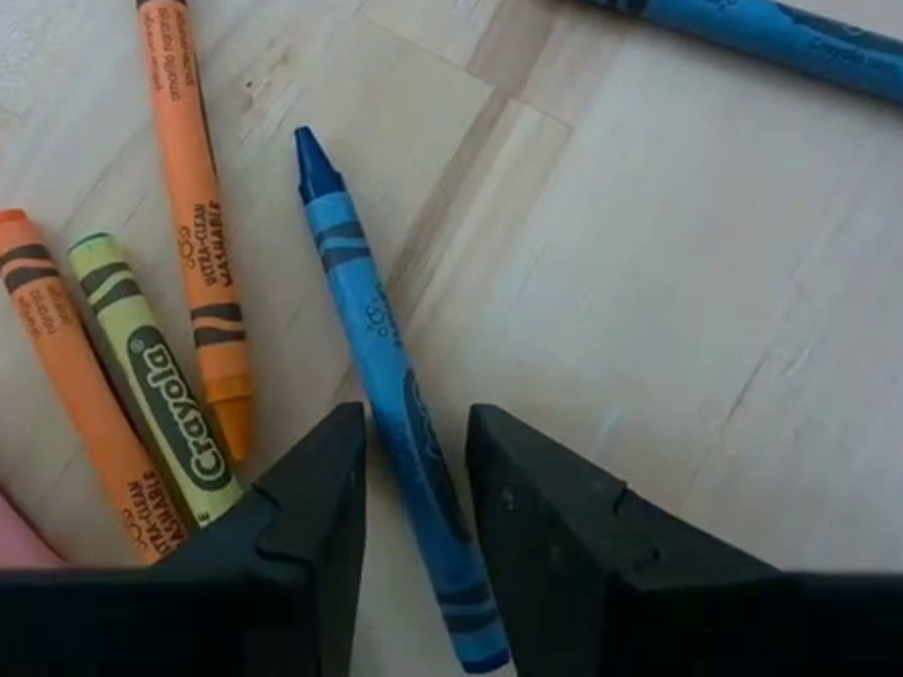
If the green-yellow crayon at (146, 374) must leave the photo by the nearest side, which way does it travel, right or left?
left
Swiping the green-yellow crayon at (146, 374) away from the gripper: left or right, from the camera's view?
left
